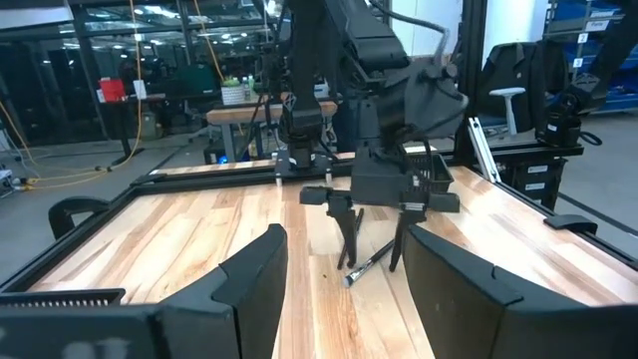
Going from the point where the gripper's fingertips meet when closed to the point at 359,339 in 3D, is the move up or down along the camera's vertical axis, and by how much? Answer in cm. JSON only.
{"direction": "down", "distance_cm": 12.7}

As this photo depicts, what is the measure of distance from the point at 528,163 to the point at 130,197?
87.6 centimetres

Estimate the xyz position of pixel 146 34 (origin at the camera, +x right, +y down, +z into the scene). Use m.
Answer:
(-1.995, -1.688, 3.644)

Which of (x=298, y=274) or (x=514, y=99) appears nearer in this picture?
(x=298, y=274)

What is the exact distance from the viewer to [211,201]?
64.1cm

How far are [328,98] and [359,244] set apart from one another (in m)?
1.553

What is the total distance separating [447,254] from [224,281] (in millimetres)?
54

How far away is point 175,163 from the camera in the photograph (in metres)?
3.467

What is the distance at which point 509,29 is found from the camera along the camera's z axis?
127.51 inches

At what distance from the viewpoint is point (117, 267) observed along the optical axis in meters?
0.442

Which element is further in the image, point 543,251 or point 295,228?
point 295,228

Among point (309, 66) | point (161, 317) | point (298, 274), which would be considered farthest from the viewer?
point (309, 66)

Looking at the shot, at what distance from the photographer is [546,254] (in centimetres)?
39.7

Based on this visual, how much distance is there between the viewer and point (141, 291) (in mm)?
389

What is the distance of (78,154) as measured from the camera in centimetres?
417.0

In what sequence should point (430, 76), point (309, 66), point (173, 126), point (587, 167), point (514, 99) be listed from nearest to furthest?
point (430, 76)
point (309, 66)
point (514, 99)
point (587, 167)
point (173, 126)

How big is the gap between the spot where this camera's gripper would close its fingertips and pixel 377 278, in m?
0.293

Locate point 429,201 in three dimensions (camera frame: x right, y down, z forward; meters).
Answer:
(0.121, 0.022, 0.362)

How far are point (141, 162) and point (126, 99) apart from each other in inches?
28.32

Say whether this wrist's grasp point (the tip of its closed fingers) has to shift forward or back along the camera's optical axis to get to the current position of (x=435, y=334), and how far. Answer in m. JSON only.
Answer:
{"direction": "back", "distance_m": 0.026}

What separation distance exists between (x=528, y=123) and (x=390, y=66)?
105.45 inches

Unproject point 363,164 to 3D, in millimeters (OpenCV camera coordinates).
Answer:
(47, -20, 358)

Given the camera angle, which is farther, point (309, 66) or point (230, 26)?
point (230, 26)

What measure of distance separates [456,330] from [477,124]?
0.695m

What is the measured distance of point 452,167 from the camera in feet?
2.388

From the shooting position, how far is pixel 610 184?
2425 mm

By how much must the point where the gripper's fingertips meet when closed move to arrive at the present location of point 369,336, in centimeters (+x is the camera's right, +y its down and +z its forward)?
(3.5, 12.6, 19.3)
